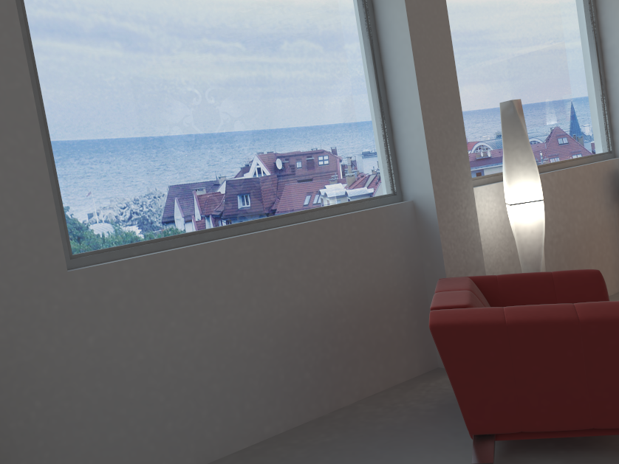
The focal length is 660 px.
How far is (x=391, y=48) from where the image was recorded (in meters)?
4.50

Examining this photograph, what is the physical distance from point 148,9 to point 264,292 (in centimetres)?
173

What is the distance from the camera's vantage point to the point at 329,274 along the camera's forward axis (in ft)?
13.6

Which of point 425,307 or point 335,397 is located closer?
point 335,397

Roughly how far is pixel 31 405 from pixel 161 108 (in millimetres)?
1697

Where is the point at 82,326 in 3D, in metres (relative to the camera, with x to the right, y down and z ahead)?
(-1.13, 0.47, 3.23)

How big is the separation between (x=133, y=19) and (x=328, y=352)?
2276mm

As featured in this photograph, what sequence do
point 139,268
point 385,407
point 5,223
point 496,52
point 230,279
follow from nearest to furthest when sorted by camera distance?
point 5,223 < point 139,268 < point 230,279 < point 385,407 < point 496,52

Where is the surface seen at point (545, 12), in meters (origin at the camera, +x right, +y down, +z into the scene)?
(2.05, -1.91, 5.77)

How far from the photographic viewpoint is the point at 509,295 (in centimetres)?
385

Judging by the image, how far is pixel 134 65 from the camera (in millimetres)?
3570

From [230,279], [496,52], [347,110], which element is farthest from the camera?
[496,52]

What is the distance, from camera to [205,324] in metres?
3.62

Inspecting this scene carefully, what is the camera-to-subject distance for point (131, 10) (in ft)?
11.7

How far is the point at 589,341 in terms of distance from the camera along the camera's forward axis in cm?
290

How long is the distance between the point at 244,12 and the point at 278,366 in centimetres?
216

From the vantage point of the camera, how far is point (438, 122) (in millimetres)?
4469

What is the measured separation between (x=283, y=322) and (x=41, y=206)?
1537 millimetres

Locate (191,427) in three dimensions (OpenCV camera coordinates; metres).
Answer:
(-0.64, 1.07, 3.55)

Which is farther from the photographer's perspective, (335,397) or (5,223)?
(335,397)

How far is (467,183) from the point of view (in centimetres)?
462

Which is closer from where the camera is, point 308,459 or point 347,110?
point 308,459

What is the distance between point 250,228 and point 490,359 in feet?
5.29
